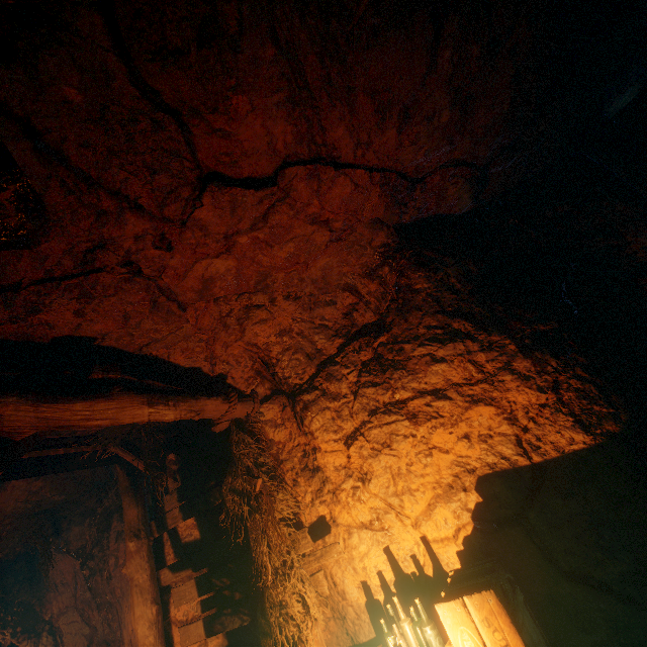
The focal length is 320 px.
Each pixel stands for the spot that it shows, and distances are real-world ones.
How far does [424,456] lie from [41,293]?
4132mm

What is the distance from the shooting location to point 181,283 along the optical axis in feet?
10.5

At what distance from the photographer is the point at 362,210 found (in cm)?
325

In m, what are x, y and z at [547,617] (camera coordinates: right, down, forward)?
(2.19, 2.87, 3.16)

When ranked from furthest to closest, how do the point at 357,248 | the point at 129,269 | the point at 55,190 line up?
the point at 357,248 > the point at 129,269 > the point at 55,190

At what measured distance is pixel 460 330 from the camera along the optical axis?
3846 millimetres

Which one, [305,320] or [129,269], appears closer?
[129,269]

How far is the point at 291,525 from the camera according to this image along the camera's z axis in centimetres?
408

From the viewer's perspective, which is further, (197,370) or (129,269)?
(197,370)

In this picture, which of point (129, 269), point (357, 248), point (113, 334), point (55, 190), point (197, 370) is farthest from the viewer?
point (197, 370)

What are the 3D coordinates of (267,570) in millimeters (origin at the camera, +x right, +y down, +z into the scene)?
(-670, 2953, 3865)

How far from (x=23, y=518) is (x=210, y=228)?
6.80m

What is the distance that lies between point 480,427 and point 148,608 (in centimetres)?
537

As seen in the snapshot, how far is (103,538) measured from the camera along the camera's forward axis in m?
6.25

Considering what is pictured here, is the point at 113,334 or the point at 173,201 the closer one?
the point at 173,201

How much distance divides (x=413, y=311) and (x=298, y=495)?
2.94 m

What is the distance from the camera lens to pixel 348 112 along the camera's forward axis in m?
2.30

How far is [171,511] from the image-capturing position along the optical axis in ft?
17.2

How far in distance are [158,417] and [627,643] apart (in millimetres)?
4663

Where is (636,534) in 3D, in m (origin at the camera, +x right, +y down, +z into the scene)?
(2.73, 1.84, 2.82)

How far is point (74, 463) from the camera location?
4.79m

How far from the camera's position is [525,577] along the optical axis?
332cm

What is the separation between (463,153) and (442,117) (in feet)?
2.06
